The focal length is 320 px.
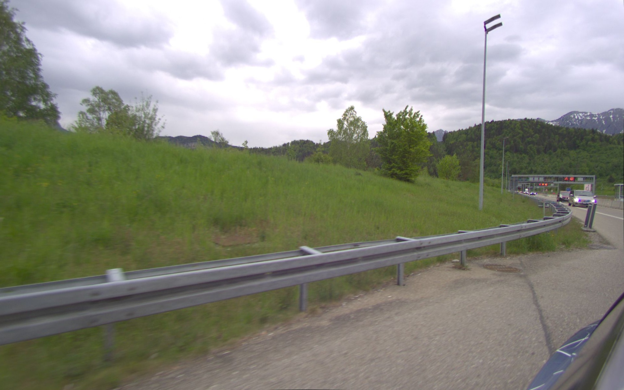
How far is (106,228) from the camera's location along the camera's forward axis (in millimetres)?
5166

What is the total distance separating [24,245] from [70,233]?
0.60m

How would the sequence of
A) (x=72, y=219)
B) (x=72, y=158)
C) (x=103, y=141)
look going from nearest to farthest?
1. (x=72, y=219)
2. (x=72, y=158)
3. (x=103, y=141)

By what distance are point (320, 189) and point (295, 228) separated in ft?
17.1

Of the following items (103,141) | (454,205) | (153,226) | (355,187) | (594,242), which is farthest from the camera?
(454,205)

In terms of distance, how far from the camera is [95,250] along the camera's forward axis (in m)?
4.76

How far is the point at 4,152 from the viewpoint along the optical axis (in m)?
7.69

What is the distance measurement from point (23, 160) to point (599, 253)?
43.6 feet

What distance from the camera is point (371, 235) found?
326 inches

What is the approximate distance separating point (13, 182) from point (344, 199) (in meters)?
8.41

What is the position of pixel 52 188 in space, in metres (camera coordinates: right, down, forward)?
(-5.09, -0.05, 6.42)

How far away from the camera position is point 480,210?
16.9m

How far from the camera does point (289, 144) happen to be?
2731 centimetres

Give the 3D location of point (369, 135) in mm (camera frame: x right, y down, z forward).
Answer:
(7527, -6634, 39708)

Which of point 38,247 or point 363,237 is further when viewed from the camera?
point 363,237

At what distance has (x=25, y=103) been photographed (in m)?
23.9

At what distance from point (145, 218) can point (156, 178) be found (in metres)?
2.49

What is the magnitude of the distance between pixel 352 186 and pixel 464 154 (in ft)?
225

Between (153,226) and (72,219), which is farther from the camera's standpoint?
(153,226)

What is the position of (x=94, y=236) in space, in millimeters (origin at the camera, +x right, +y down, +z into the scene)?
(-3296, 670, 4972)

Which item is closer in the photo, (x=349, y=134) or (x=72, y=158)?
(x=72, y=158)

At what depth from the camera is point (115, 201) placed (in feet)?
20.6

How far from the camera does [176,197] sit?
23.5ft
